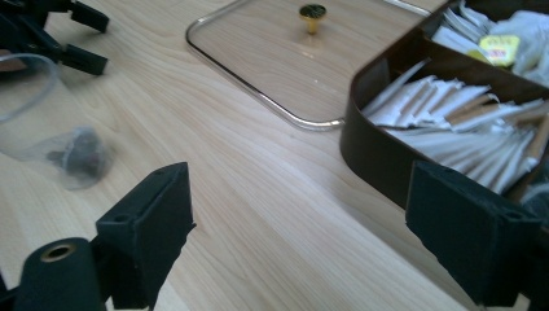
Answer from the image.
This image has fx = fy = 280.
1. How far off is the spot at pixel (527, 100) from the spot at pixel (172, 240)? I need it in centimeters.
~26.8 centimetres
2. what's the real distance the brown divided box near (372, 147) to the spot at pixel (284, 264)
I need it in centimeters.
~10.2 centimetres
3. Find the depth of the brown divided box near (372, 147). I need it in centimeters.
~19.6 centimetres
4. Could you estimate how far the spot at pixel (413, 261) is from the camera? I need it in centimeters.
~19.0 centimetres
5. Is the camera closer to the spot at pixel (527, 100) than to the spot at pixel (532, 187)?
no
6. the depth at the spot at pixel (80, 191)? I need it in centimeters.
~23.8 centimetres
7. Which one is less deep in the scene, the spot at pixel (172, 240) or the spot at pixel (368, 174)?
the spot at pixel (172, 240)
